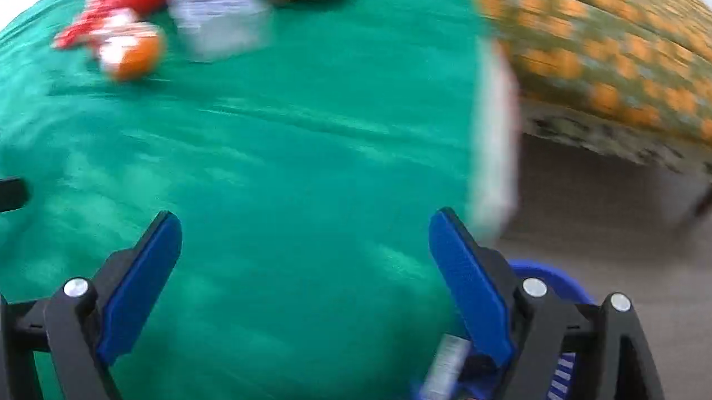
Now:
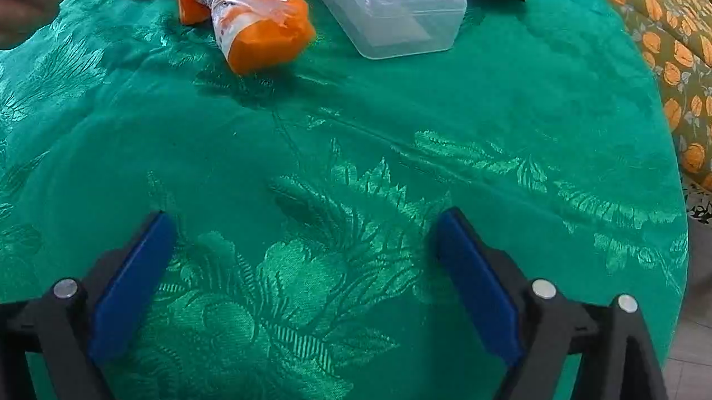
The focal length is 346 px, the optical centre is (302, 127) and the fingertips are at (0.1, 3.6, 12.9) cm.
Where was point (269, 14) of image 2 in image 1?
[132, 46]
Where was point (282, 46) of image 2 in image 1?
[136, 64]
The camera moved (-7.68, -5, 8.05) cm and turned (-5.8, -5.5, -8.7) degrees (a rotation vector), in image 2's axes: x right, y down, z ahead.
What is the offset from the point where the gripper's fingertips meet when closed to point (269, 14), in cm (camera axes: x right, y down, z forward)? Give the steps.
In image 1: (132, 46)
Lens distortion: too large to triangulate
Depth ≈ 13.4 cm
Right of the camera ≈ -1.4 cm
Down from the camera ≈ -4.6 cm
From the fingertips = (right, down, depth) - fingertips = (-1.4, -4.6, 13.4) - (0.1, 3.6, 12.9) = (-1.5, -8.2, 0.5) cm
Between the fingers? no
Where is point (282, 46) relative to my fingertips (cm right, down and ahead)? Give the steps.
In image 1: (136, 64)
Lens distortion: too large to triangulate
Depth ≈ 13.5 cm
Right of the camera = (x - centre x) * depth / focal length = (282 - 302) * 13.5 / 346 = -0.8 cm
Down from the camera = (y - centre y) * depth / focal length = (46 - 127) * 13.5 / 346 = -3.2 cm
From the fingertips = (right, down, depth) - fingertips = (-0.8, -3.2, 13.5) - (0.1, 3.6, 12.9) = (-0.9, -6.8, 0.6) cm
Between the fingers? no
